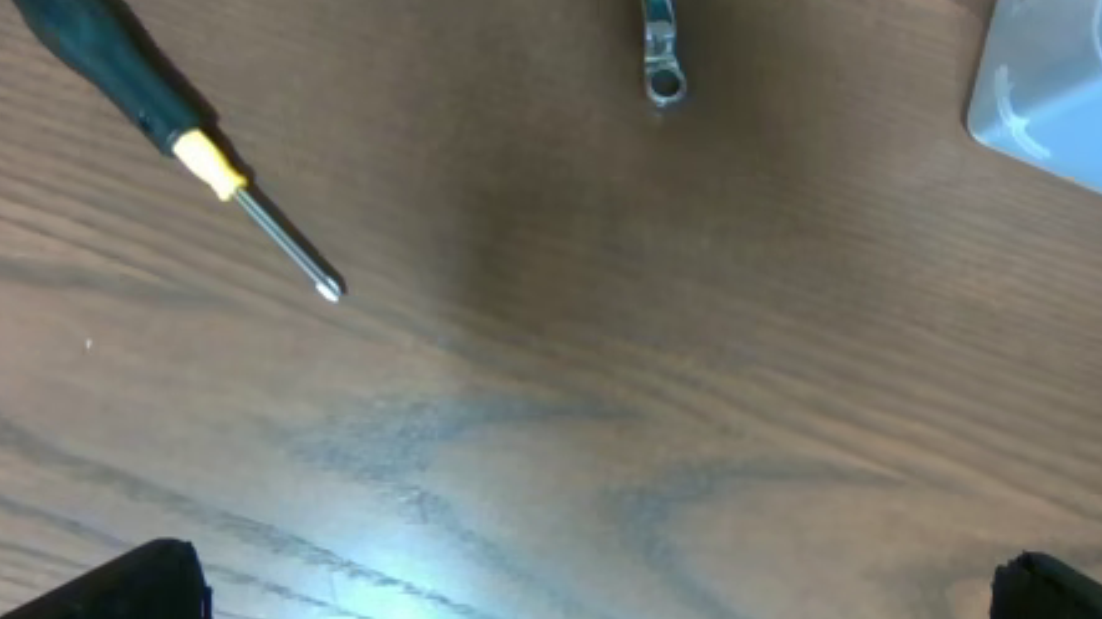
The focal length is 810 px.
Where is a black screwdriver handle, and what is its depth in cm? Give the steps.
Pixel: (68, 11)
Edges: (82, 75), (128, 29)
Size in the image = √((128 - 82)² + (75 - 29)²) = 65 px
Actual size ≈ 2.1 cm
Depth = focal length × actual size / size in the image = 810 × 2.1 / 65 = 26.2 cm
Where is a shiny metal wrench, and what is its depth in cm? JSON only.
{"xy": [660, 65], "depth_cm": 29.5}
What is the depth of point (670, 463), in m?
0.288
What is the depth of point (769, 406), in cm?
29.4
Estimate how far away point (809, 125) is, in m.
0.306
